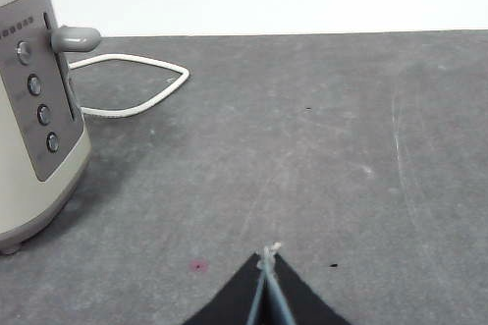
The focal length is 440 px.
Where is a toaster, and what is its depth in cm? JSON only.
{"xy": [22, 143], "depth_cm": 27.2}
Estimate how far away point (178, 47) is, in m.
0.676
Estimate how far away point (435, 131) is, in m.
0.441
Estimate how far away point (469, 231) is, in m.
0.316
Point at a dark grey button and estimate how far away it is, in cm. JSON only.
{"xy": [24, 49], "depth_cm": 27.0}
